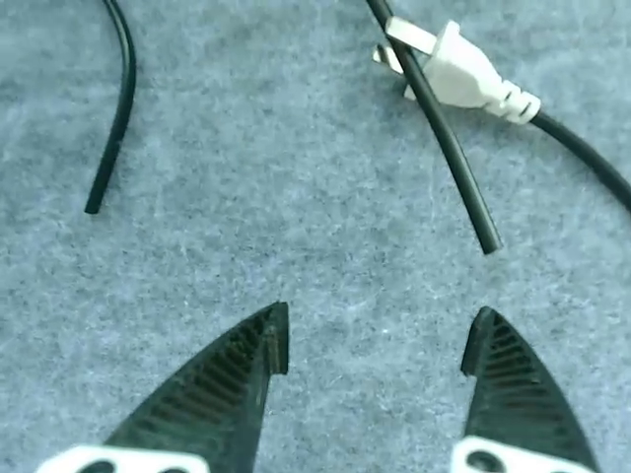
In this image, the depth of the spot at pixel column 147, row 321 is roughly 156 mm.
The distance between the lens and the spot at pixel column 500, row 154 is 146 mm.
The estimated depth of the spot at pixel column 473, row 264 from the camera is 149 mm.
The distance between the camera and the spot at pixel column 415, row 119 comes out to 146 mm.
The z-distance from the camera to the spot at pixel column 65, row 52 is 149 mm.
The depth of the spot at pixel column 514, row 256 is 149 mm.
